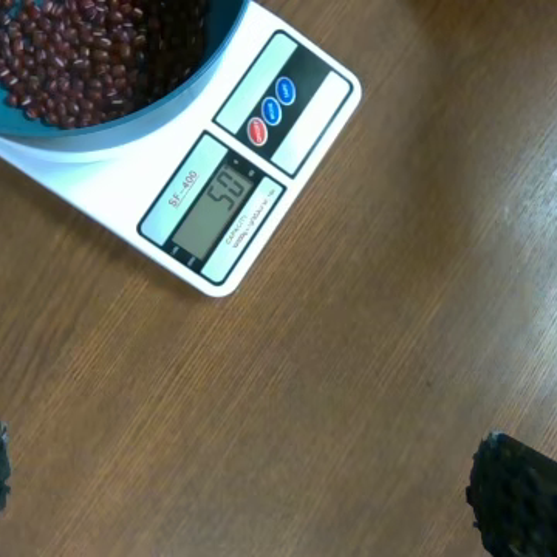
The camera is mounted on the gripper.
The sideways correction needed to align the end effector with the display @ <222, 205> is fourteen millimetres left.
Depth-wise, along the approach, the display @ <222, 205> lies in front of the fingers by one hundred ninety-six millimetres.
